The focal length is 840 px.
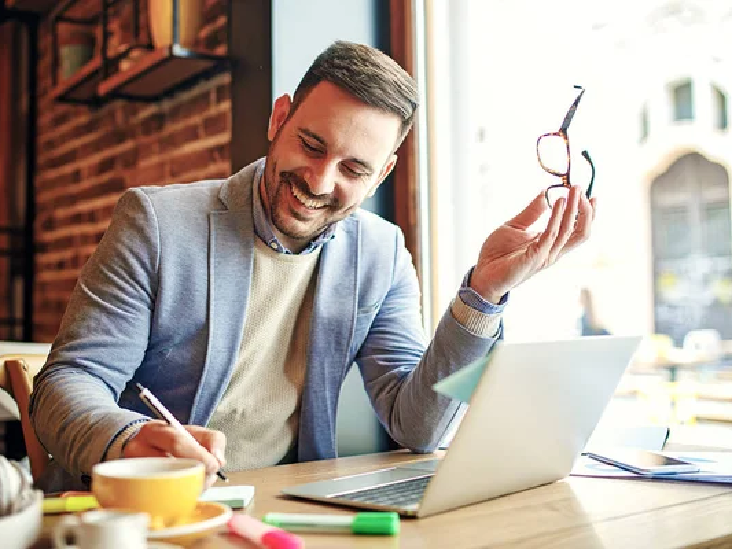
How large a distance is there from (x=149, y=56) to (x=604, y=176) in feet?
4.40

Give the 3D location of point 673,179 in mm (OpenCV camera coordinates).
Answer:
(611, -190, 1683)

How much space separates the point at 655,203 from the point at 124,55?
5.65 ft

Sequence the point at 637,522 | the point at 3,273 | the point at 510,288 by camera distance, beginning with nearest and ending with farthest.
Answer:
the point at 637,522 < the point at 510,288 < the point at 3,273

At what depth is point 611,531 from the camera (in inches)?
34.5

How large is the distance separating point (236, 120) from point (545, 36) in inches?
30.5

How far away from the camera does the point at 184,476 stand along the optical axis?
2.57ft

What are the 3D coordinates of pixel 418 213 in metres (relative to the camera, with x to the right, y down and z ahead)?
(0.13, -0.15, 2.05)

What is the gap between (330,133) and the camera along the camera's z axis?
1.36 meters

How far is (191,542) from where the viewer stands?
0.80 meters

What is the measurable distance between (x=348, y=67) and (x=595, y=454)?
73 centimetres

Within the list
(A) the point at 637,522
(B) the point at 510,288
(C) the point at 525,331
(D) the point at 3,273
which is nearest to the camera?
(A) the point at 637,522

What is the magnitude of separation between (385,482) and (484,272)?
383 mm

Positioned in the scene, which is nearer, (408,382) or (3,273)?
(408,382)

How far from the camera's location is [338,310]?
1.54m

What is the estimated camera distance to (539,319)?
1.99m

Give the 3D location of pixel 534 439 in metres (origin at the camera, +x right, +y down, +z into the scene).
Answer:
(0.20, 0.20, 1.00)

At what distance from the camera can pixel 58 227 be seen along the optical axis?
3605 millimetres

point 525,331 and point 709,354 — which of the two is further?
point 525,331

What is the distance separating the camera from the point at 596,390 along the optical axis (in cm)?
104

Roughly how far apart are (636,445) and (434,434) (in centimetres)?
33

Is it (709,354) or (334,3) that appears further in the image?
(334,3)

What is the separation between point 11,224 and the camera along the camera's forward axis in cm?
401
